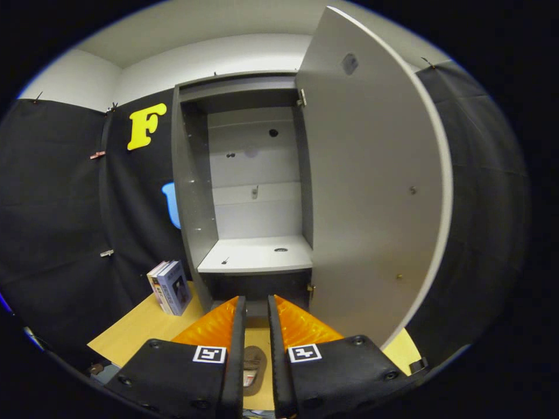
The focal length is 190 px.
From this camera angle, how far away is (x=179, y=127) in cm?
40.5

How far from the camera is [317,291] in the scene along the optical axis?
464 millimetres

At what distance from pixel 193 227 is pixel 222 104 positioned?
0.460 metres

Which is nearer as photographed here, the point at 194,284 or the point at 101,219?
the point at 194,284

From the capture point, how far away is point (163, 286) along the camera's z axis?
1.795ft

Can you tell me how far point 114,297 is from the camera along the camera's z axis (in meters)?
0.699

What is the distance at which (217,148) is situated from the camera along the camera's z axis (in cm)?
70.0

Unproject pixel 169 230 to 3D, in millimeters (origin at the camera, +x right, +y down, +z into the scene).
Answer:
(-535, 113, 820)

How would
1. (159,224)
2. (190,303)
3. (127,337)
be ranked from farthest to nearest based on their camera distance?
1. (159,224)
2. (190,303)
3. (127,337)

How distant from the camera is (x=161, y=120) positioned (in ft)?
2.415

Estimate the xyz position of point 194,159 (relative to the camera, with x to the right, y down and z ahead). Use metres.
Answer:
(-0.258, -0.182, 0.529)

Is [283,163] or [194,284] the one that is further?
[283,163]

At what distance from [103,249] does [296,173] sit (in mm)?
1132

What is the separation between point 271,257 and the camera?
0.564 meters

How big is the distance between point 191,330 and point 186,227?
415mm

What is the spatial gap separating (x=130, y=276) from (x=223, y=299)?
0.716 metres

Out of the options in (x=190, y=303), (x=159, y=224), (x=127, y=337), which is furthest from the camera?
(x=159, y=224)

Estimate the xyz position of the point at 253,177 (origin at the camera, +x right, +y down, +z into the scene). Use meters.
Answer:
(-0.099, -0.143, 0.732)

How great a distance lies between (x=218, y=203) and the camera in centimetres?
74.0

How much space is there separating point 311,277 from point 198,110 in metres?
0.723

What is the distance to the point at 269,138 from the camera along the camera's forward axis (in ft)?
2.329

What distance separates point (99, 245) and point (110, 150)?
2.085ft
